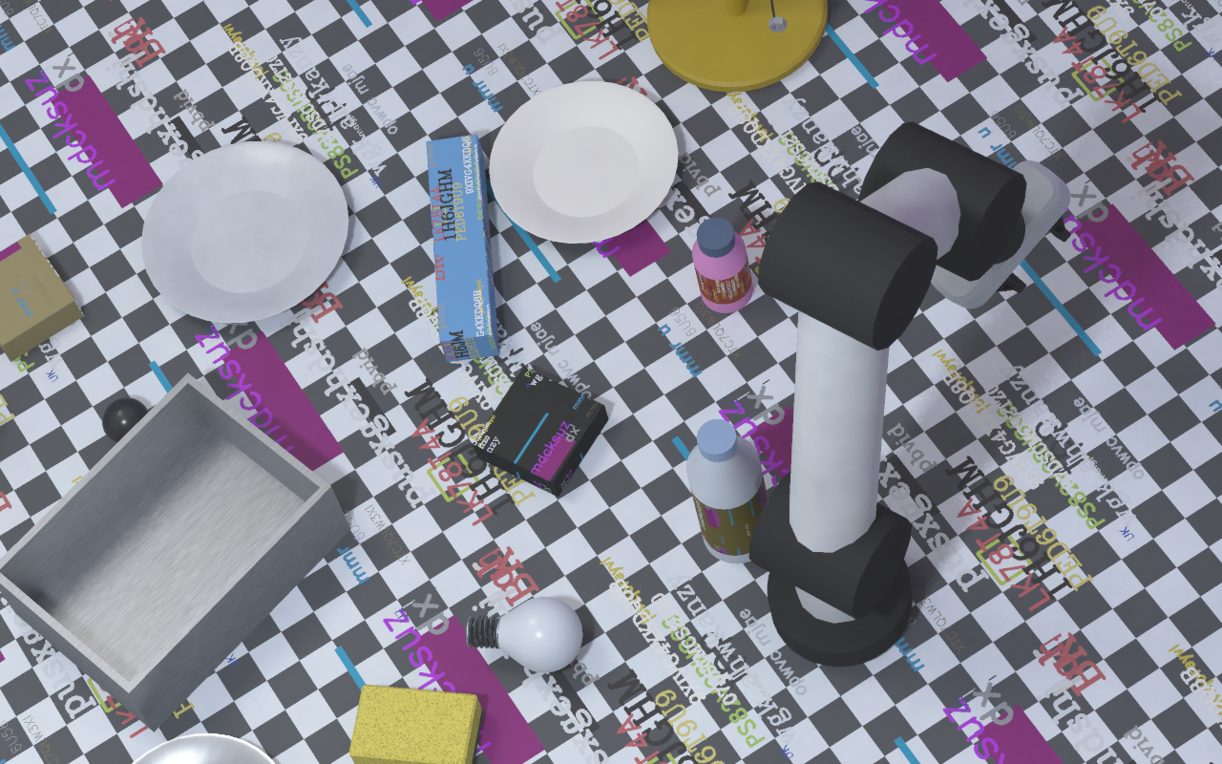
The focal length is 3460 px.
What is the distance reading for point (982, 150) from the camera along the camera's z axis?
2895mm

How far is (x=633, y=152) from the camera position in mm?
2935

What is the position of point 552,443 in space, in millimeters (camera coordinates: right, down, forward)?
(-47, 50, 2787)

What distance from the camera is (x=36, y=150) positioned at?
9.919 ft

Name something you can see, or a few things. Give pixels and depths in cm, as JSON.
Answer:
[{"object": "plate", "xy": [583, 161], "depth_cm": 293.7}, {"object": "bulb", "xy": [531, 633], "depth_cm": 267.7}]

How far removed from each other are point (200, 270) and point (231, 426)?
0.624 ft

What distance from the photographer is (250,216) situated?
2.956 metres

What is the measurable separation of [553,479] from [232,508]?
0.269 metres

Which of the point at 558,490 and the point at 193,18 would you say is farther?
the point at 193,18

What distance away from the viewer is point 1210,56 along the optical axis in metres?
2.909

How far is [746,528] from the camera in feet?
8.837

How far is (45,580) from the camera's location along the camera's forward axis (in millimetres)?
2803

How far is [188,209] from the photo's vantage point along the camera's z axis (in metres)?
2.961

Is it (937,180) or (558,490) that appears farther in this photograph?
(558,490)

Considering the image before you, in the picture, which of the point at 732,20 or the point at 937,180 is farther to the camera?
the point at 732,20

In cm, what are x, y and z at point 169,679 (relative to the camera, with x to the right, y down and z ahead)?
(-34.6, 23.3, 271.2)

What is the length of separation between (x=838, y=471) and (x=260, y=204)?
69.1cm

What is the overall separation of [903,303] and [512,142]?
668 mm
